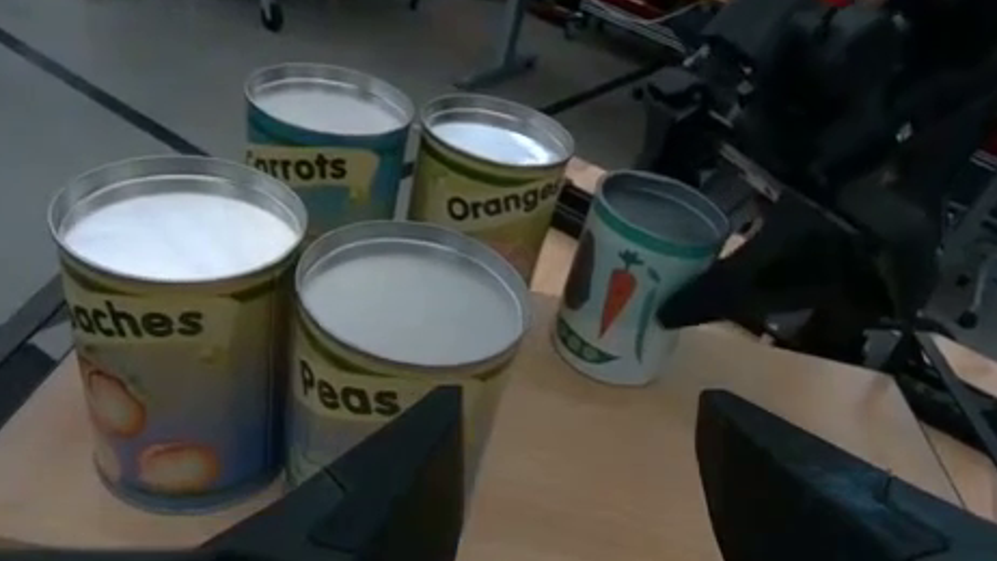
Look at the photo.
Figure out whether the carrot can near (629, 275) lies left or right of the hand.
right
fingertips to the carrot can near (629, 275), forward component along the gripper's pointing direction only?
7.8 in
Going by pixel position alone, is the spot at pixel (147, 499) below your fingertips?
yes
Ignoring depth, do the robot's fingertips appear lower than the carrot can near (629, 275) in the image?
yes
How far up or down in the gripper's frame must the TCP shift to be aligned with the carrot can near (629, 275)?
1.4 in down
